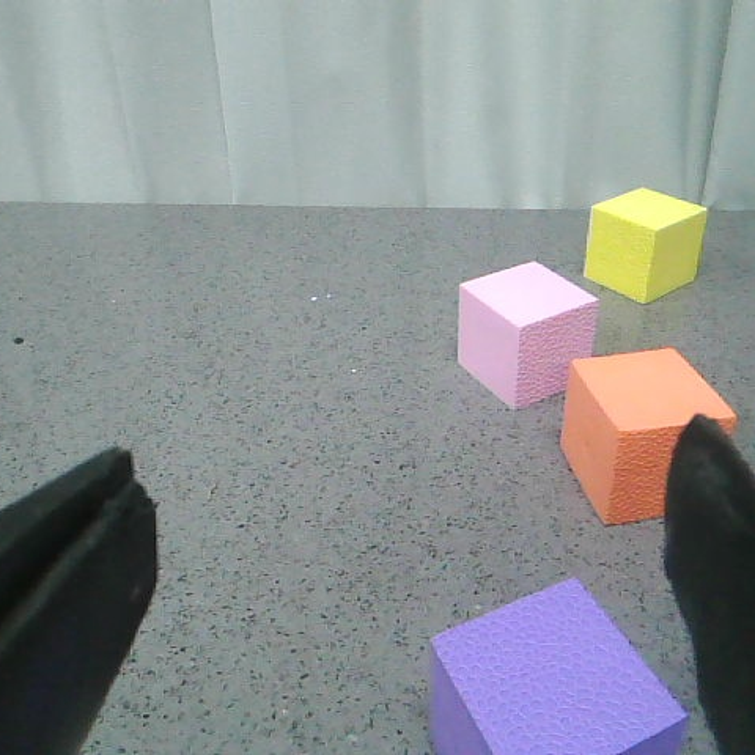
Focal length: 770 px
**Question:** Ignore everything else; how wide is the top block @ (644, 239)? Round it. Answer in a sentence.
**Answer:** To grasp the top block @ (644, 239), the gripper must open about 9 centimetres.

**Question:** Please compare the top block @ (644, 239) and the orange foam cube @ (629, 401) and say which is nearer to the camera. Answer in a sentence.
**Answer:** In the comparison between the top block @ (644, 239) and the orange foam cube @ (629, 401), the closer to the camera is the orange foam cube.

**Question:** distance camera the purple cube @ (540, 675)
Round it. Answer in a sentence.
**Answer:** The purple cube @ (540, 675) sits 25 centimetres from the camera.

